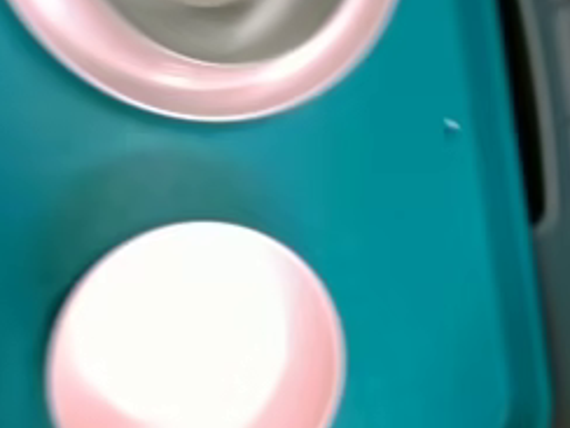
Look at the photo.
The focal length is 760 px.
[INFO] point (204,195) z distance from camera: 352 millimetres
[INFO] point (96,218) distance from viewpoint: 338 millimetres
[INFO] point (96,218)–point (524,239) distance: 211 millimetres
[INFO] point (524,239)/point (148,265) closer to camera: point (148,265)
